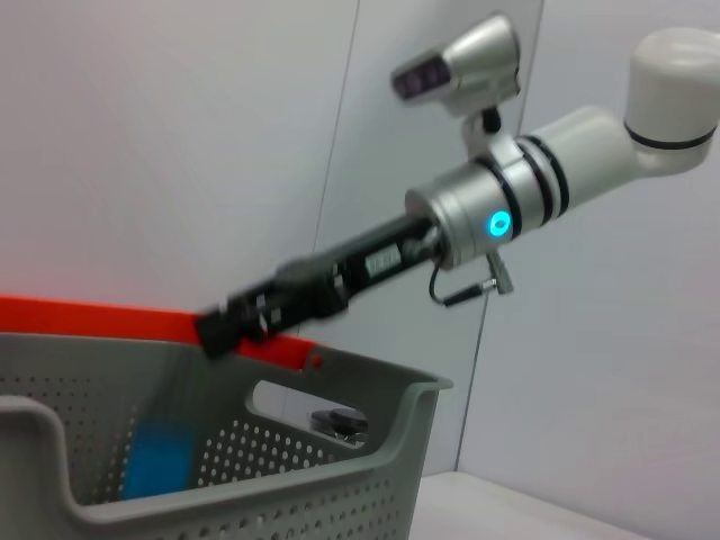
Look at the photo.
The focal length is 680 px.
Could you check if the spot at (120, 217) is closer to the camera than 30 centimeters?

no

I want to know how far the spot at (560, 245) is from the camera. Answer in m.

0.935 meters

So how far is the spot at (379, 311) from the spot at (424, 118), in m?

0.229 meters

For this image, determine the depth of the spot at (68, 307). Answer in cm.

47.8 centimeters

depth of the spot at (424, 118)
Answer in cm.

79.2 centimeters

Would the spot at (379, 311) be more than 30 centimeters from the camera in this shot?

yes

